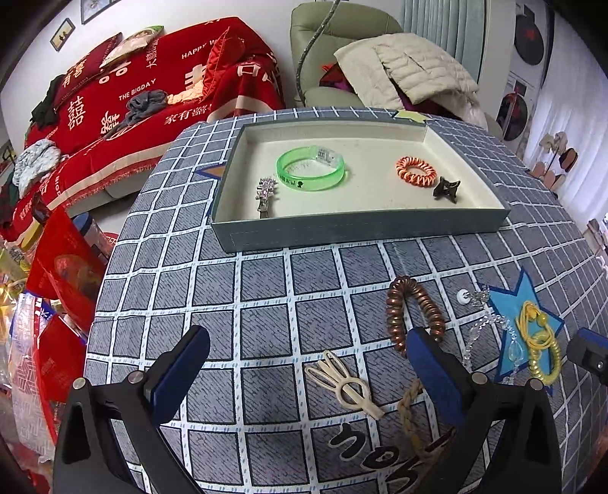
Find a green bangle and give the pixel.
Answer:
(311, 168)

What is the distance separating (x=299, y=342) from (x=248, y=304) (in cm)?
4.6

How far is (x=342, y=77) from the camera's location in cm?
74.8

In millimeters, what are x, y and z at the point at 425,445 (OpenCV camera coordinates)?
(74, 116, 97)

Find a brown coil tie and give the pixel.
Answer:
(412,315)

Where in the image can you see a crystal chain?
[481, 323]

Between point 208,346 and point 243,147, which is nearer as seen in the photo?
point 208,346

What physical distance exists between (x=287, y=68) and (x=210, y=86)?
0.713 m

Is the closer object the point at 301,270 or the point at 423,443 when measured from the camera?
the point at 423,443

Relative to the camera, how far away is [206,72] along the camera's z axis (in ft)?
2.505

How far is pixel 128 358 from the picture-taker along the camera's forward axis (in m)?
0.132

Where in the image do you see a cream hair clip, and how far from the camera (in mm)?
(344, 382), 126 mm

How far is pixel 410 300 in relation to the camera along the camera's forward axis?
6.30 inches

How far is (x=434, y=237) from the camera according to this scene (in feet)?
0.646

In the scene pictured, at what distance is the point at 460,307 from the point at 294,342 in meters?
0.131

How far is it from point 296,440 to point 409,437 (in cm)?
6.9

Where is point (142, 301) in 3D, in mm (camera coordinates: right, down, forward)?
(-140, 35, 162)

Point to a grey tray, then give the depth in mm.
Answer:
[357,230], 182 mm

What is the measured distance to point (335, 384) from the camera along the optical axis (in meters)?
0.125

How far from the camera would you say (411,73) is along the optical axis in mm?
494

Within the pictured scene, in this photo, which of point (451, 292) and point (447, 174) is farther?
point (447, 174)

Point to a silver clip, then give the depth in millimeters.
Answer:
[265, 196], 219 millimeters

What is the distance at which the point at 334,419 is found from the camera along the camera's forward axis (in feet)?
0.379
